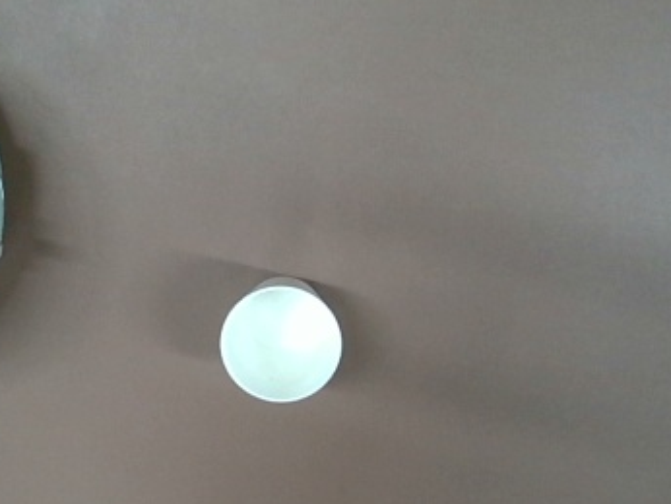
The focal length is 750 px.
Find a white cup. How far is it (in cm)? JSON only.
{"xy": [282, 332], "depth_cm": 48.2}
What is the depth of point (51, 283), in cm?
56.0
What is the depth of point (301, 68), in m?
0.508
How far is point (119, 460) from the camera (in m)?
0.600
